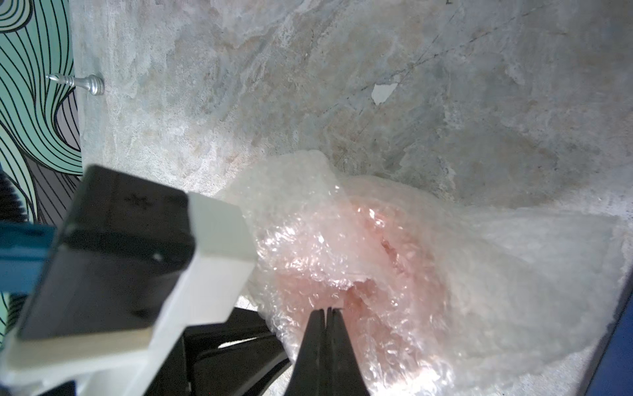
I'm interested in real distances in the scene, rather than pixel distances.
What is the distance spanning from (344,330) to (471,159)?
14.8cm

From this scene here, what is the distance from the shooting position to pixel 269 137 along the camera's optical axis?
0.230m

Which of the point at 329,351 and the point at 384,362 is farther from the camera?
the point at 384,362

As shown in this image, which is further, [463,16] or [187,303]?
[463,16]

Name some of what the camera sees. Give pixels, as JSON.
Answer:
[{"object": "mug", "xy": [376, 260]}, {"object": "bubble wrap", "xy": [342, 218]}]

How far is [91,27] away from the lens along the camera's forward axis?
0.352 m

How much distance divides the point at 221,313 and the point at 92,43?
1.686 ft

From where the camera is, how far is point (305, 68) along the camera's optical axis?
0.205 metres

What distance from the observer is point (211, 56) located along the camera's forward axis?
9.82 inches

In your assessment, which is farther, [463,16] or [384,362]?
[463,16]

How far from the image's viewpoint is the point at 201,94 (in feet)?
0.864

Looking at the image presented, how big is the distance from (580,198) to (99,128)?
608mm

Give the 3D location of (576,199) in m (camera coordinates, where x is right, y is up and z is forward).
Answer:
(0.163, -0.002, 0.142)

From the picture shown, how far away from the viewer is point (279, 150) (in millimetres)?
227

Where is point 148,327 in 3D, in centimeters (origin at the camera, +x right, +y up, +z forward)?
(-4.9, -3.5, 6.3)

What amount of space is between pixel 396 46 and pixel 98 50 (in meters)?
0.462

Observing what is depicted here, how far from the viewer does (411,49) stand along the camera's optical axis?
6.65 inches

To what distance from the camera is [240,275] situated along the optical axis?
69 mm
